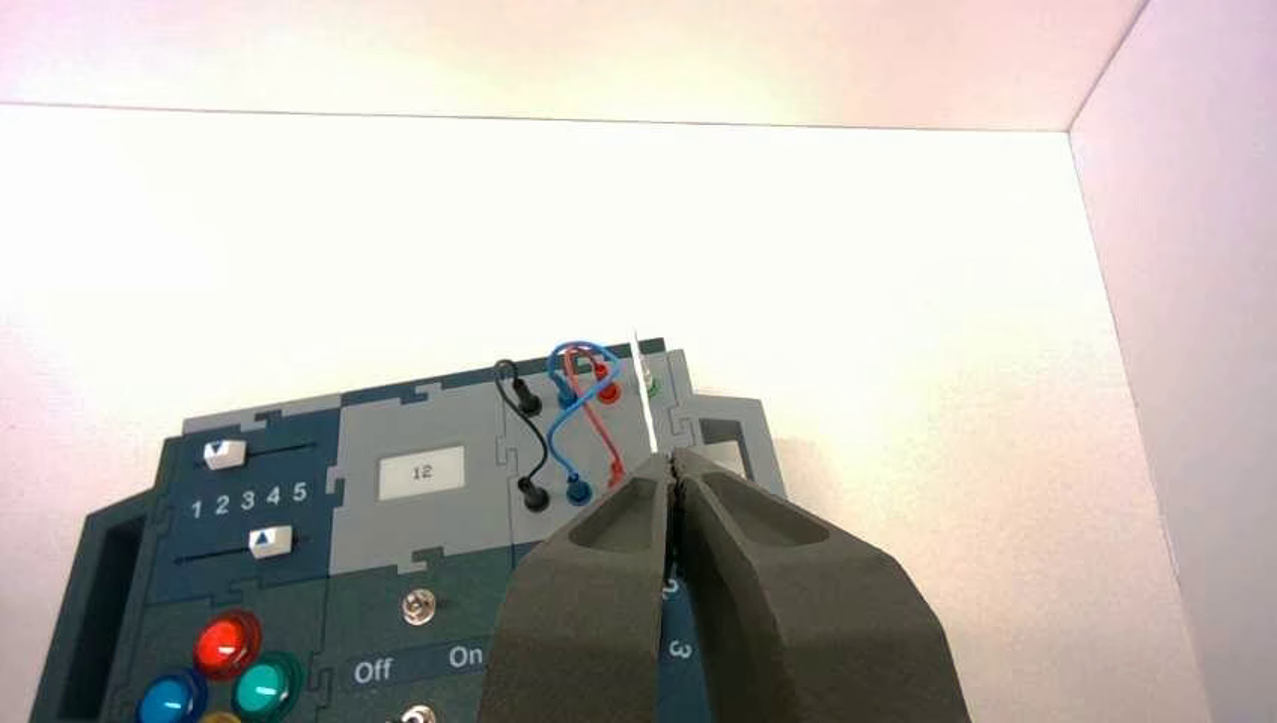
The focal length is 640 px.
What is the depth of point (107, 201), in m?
0.600
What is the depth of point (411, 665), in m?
0.314
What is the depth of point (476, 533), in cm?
34.2
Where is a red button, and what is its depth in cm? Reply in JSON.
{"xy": [228, 646], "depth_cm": 31.5}
